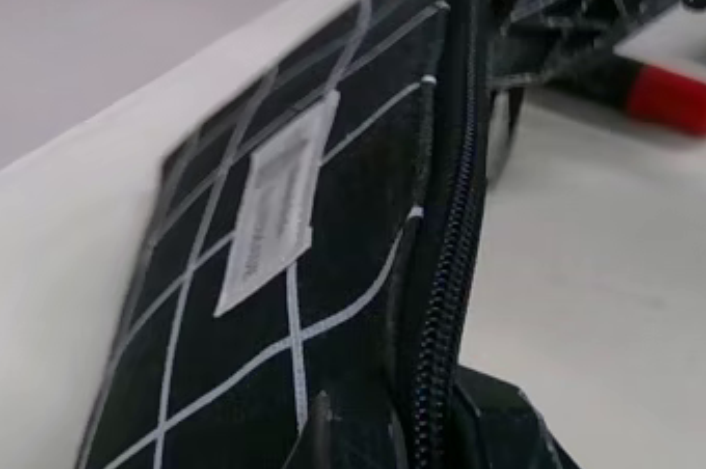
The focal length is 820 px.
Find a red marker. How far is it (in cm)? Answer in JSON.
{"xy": [650, 94], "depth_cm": 27.4}
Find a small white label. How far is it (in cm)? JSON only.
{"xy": [273, 229], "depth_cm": 15.8}
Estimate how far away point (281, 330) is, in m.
0.129
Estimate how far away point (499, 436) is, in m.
0.073
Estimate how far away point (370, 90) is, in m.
0.156
